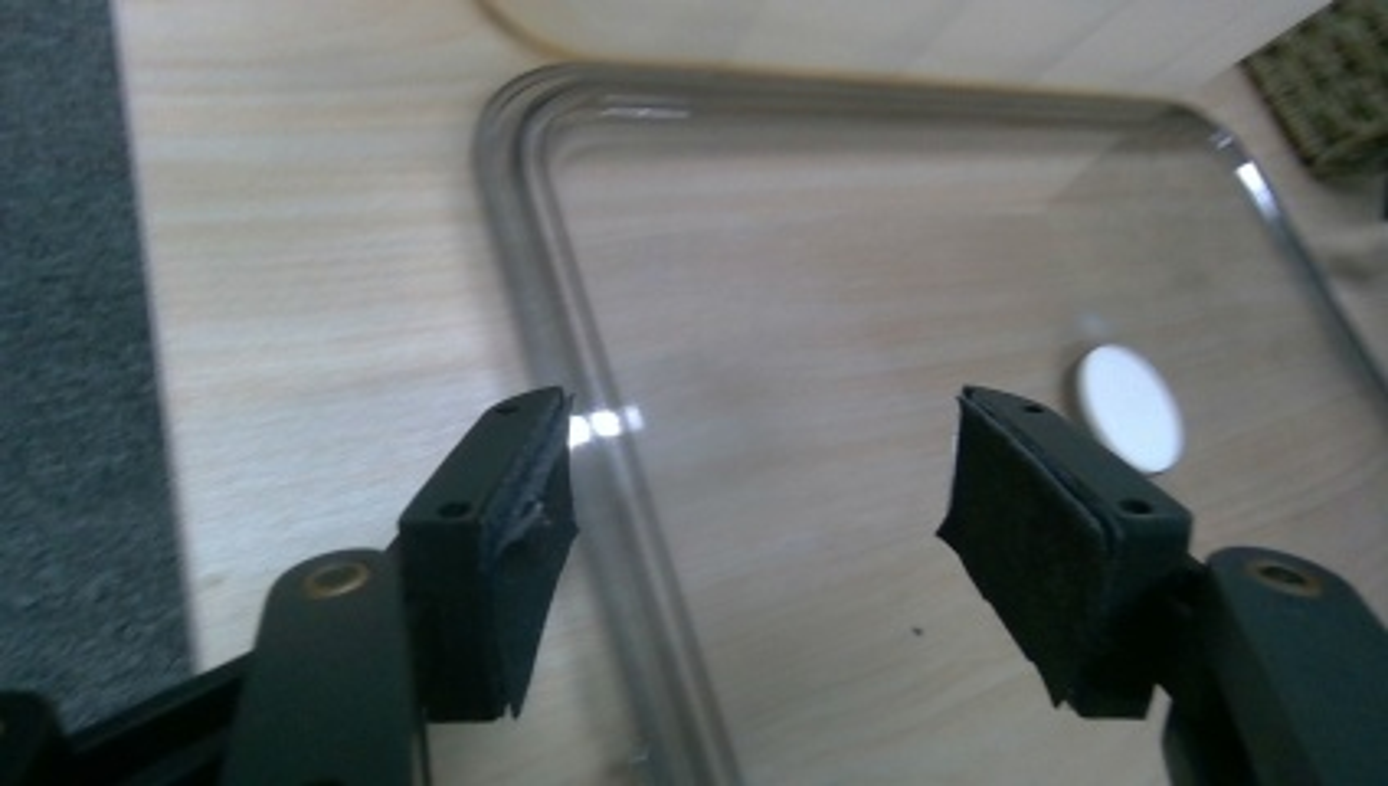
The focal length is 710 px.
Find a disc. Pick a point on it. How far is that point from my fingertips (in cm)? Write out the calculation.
Where the fingertips would meet: at (756, 440), depth ≈ 11.4 cm
Disc: at (1131, 404), depth ≈ 18.6 cm
Forward = object depth − fingertip depth = 18.6 − 11.4 = 7.2 cm
Right of the fingertips ≈ 10.5 cm
Down from the fingertips ≈ -0.5 cm
Total distance = √(forward² + right² + down²) = √(7.2² + 10.5² + (-0.5)²) = 12.7 cm
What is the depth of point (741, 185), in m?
0.164
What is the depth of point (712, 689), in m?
0.119
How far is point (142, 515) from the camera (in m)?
0.630
